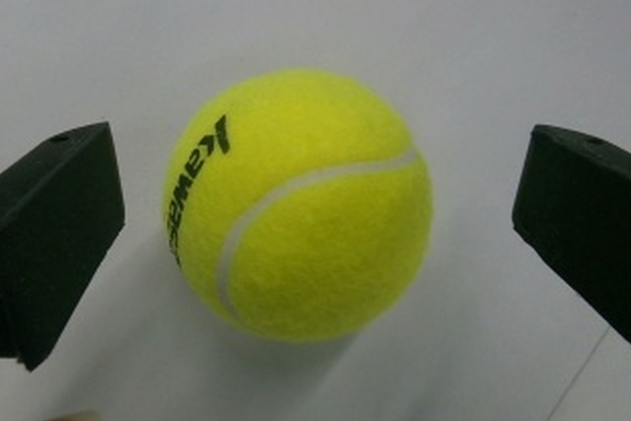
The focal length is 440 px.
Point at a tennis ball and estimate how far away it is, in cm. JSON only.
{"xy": [297, 196], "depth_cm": 8.1}
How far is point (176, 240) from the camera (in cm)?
9.5
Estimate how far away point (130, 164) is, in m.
0.141
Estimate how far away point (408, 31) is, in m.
0.170
